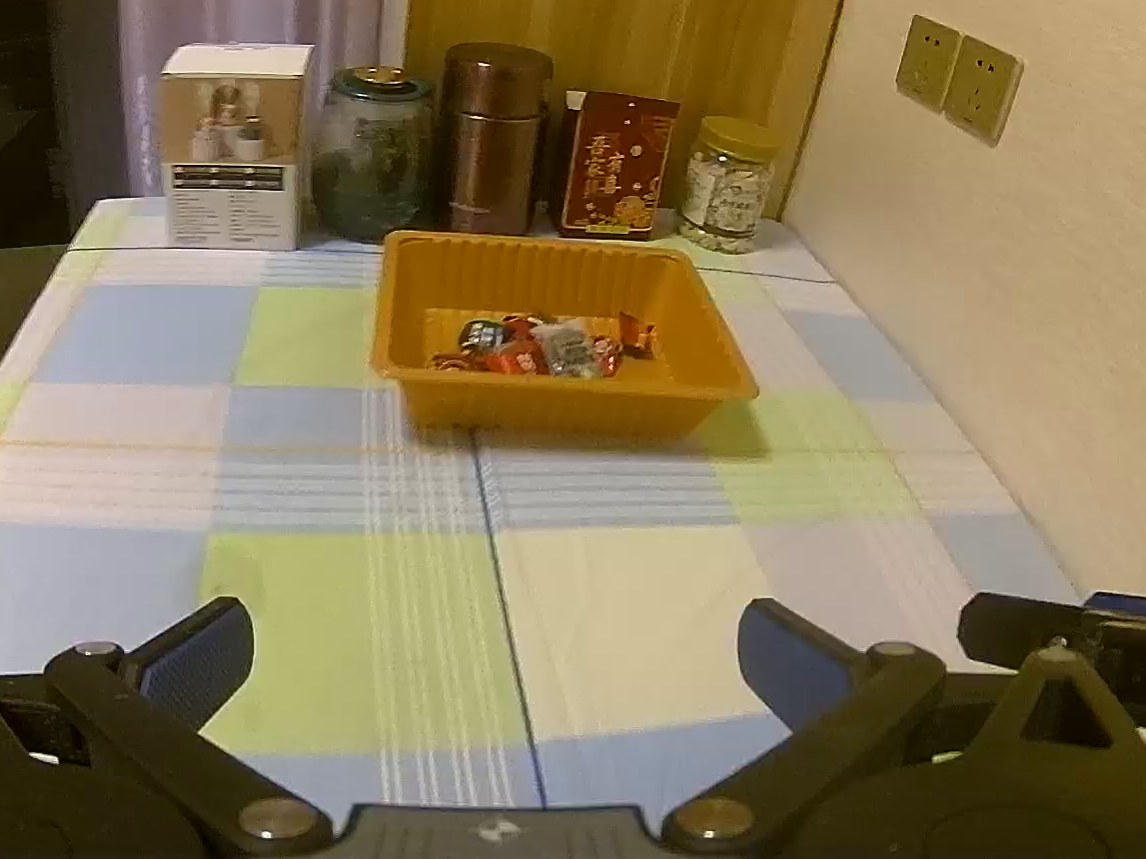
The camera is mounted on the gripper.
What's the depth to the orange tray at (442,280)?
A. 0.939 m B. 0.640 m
B. 0.640 m
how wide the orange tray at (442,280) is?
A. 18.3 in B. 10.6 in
B. 10.6 in
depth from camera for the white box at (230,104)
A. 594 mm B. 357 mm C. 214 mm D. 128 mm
A. 594 mm
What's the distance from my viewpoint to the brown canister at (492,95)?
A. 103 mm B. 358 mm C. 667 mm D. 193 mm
C. 667 mm
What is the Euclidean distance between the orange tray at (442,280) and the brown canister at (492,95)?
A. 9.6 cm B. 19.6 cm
B. 19.6 cm
